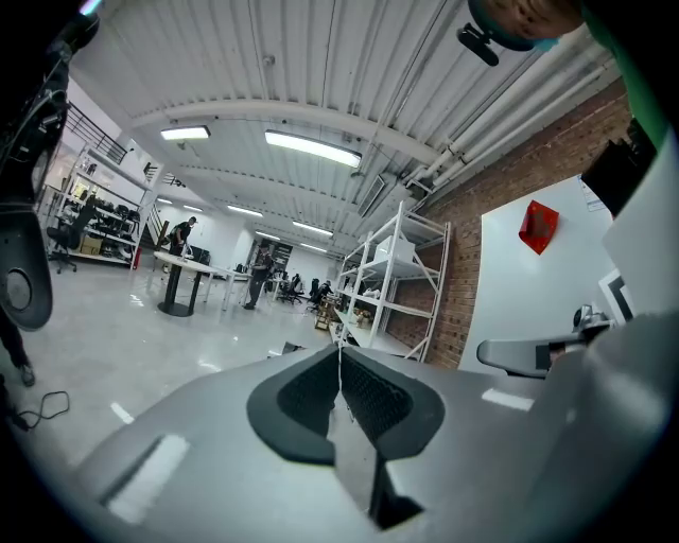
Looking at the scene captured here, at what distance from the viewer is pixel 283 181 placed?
124.28 inches

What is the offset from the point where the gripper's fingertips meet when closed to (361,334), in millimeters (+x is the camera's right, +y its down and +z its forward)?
(253, 696, 1597)

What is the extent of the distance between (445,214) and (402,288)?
114.7cm

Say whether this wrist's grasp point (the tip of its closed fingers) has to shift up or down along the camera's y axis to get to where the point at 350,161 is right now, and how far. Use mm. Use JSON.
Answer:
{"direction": "up", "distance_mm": 1319}

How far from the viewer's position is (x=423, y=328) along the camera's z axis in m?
1.555

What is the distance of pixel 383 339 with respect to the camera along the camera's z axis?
1.709m

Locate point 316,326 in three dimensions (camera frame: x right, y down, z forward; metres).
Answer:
(-0.497, 1.371, 3.617)

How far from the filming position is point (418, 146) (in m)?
1.477

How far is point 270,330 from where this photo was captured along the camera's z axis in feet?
8.468

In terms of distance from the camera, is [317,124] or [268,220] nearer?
[317,124]

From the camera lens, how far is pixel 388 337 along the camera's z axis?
187.3 cm

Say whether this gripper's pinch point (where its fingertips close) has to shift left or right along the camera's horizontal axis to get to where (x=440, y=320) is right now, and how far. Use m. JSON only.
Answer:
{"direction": "right", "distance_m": 0.984}

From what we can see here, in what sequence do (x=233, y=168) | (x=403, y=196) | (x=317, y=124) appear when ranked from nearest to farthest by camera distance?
(x=317, y=124) < (x=403, y=196) < (x=233, y=168)

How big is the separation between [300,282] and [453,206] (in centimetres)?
460.1

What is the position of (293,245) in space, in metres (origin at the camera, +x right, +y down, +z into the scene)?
(-1.504, -0.757, 5.278)

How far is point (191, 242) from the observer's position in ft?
14.353

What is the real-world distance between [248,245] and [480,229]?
571.4cm

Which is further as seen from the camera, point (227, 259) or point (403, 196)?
point (227, 259)

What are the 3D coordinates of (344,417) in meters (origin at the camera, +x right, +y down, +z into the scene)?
(0.054, 1.259, 1.056)

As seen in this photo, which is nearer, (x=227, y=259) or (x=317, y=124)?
(x=317, y=124)

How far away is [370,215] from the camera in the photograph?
3.066m

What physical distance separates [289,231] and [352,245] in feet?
6.933

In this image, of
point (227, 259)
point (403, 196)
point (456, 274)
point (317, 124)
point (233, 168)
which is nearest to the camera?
point (456, 274)

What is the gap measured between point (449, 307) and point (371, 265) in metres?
0.939

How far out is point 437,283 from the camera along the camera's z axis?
60.89 inches

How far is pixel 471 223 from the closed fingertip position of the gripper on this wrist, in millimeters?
1785

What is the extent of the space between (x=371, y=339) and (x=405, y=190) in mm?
1930
